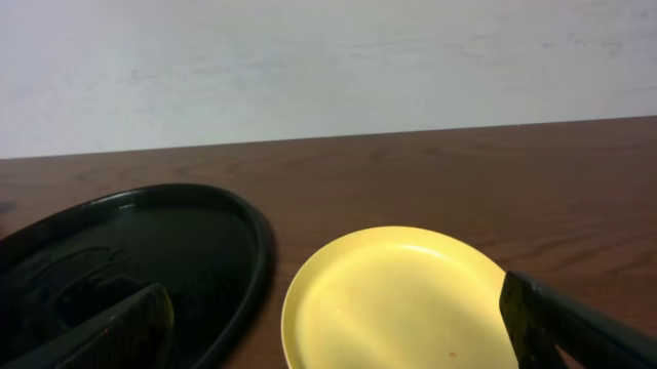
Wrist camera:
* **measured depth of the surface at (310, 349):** 25.4 centimetres
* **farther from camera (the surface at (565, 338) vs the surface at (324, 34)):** The surface at (324, 34)
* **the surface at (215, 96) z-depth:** 60.3 centimetres
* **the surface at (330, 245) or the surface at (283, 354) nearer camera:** The surface at (283, 354)
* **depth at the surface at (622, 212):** 36.4 centimetres
